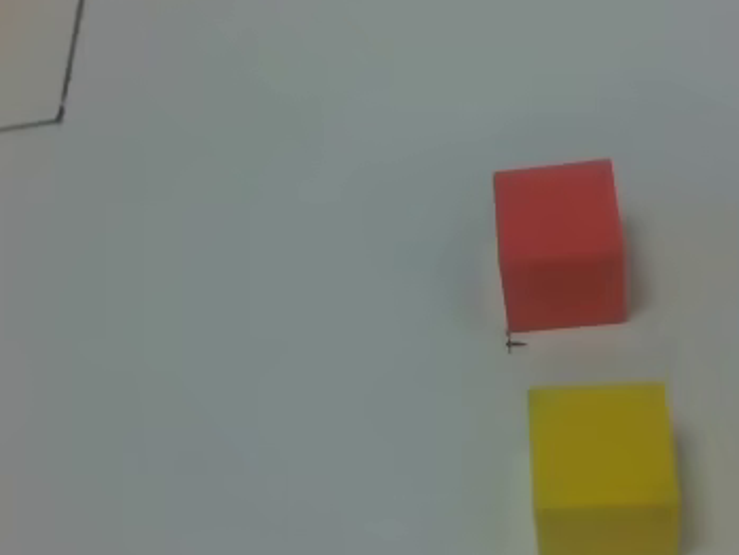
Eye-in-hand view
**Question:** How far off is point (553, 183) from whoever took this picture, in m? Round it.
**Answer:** 0.42 m.

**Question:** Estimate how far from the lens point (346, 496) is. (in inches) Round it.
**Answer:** 16 in.

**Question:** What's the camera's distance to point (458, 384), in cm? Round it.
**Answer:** 42 cm.

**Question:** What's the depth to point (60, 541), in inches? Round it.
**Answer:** 16 in.

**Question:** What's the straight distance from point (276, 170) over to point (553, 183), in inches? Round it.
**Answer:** 5 in.

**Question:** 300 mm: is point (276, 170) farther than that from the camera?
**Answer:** Yep.

